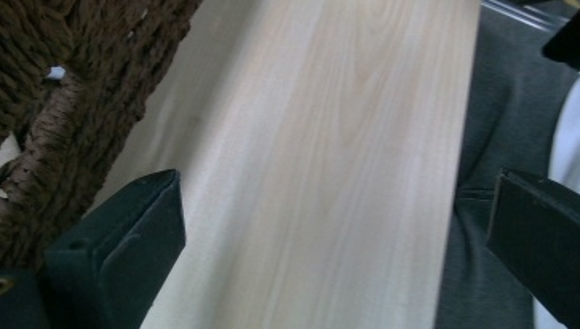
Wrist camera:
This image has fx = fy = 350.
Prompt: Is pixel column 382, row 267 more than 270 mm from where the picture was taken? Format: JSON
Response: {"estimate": false}

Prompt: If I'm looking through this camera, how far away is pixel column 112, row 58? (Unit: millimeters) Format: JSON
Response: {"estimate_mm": 123}

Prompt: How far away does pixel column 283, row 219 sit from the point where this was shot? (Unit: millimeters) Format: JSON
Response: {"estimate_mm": 174}

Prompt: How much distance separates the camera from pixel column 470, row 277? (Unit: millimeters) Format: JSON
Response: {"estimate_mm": 260}

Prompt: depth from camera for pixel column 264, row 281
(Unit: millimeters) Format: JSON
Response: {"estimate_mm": 165}

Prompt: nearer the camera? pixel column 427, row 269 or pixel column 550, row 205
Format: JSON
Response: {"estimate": "pixel column 550, row 205"}

